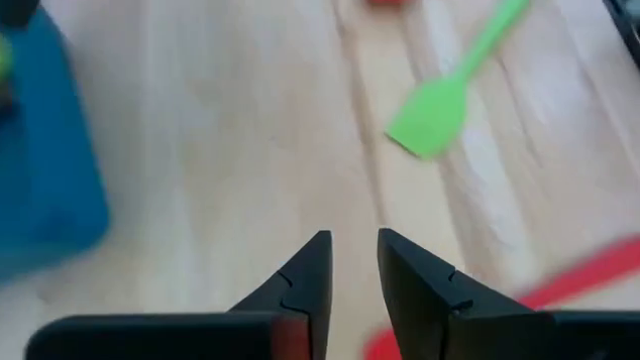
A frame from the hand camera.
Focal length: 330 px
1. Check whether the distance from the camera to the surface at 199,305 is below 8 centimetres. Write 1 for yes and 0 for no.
0
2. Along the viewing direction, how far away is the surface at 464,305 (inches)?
I'd estimate 2.3 inches.
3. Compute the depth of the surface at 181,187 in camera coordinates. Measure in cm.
19.4 centimetres from the camera.
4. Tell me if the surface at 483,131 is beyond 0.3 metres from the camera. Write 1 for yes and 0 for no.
0
